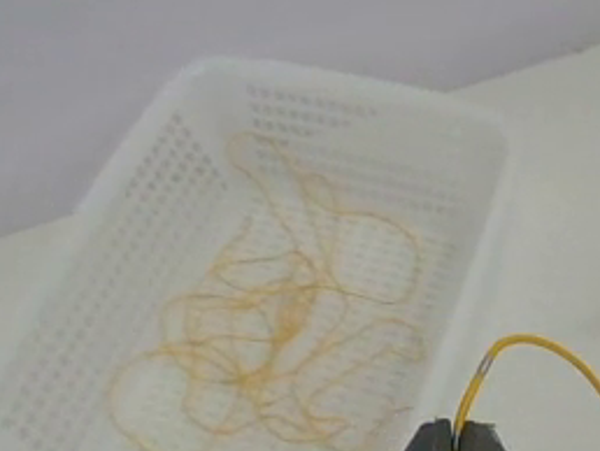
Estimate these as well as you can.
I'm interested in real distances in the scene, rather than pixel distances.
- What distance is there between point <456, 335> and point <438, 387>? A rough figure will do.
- approximately 3 centimeters
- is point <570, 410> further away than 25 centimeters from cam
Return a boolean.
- true
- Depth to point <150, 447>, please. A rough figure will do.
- approximately 61 centimeters
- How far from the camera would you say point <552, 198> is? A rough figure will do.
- approximately 69 centimeters
